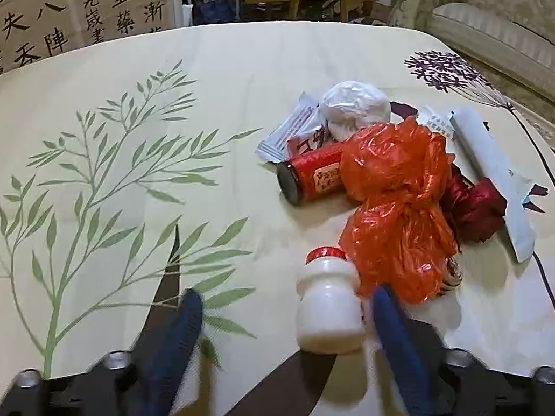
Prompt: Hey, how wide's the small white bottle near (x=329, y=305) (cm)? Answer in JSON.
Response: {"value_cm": 2.3}

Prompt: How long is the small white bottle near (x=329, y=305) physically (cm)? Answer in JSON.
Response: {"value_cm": 4.2}

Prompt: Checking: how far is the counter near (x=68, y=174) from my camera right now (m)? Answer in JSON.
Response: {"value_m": 0.184}

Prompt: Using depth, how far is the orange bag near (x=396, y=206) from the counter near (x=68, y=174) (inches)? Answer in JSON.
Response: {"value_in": 7.8}

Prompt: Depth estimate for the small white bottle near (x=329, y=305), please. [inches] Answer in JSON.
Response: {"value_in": 4.5}

